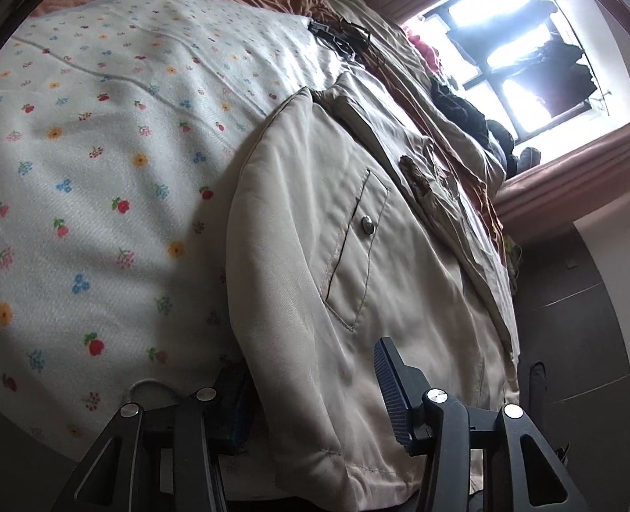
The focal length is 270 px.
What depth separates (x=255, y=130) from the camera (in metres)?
0.150

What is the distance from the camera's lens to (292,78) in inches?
9.57

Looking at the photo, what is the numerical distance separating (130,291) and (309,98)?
9.10 inches

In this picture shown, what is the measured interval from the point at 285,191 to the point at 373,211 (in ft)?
0.361

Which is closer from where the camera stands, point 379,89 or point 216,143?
point 216,143

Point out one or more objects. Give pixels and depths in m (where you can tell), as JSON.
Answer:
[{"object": "bright window", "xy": [524, 42]}, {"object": "buttoned chest pocket", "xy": [353, 284], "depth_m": 0.165}, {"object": "dark grey panelled wall", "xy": [581, 310]}]

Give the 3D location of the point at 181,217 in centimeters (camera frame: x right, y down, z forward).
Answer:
(-5.0, -1.5, 9.3)

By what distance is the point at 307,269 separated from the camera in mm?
115

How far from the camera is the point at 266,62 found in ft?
0.693

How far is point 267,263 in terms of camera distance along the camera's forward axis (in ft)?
0.314

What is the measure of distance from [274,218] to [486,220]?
1118 mm

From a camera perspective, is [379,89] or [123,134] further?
[379,89]

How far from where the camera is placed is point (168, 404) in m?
0.069

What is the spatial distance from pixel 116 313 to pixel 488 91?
9.312ft

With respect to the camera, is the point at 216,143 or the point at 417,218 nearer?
the point at 216,143

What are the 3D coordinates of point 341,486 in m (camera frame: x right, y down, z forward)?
(0.009, 0.080, 0.068)

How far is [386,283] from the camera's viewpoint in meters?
0.198

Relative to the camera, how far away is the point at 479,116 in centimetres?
109.6
